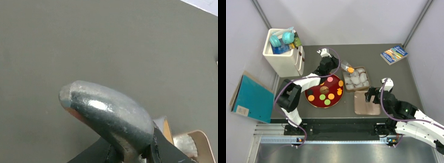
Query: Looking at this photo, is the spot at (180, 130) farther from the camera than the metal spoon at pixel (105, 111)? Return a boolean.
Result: true
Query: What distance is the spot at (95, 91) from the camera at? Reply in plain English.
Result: It's roughly 8.7 centimetres from the lens.
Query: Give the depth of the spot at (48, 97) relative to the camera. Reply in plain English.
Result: Roughly 29.8 centimetres from the viewpoint.
